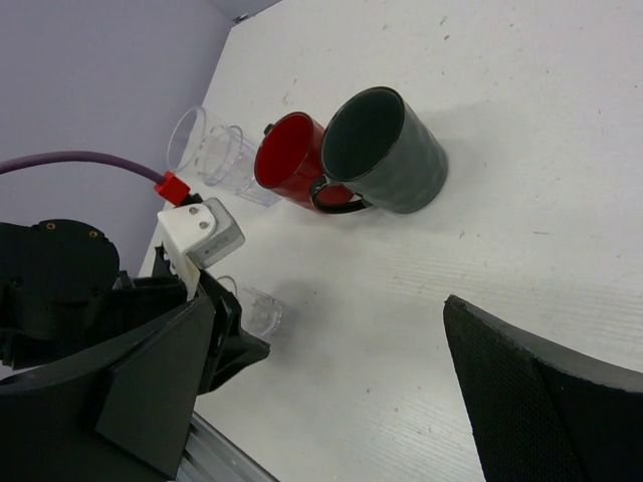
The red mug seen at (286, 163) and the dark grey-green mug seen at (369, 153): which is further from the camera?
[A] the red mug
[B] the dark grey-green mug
A
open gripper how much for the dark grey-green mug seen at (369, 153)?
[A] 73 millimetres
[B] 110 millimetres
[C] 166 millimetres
B
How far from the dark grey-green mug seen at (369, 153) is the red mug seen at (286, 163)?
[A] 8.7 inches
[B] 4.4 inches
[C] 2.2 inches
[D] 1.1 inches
B
